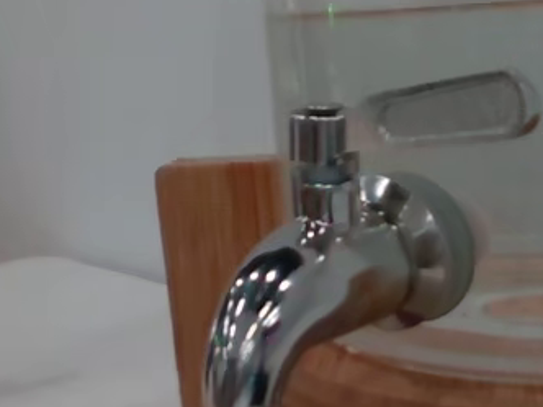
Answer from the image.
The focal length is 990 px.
(1) Before I do anything, I need to know how wide the flat lever handle at (452, 107) is. Use centimetres. Tell me briefly.
Solution: Best guess: 1.0 cm.
(2) How far from the camera would you say the curved downward spout at (264, 332) is (centimetres)? Tell me briefly.
Solution: Estimated at 17.7 cm.
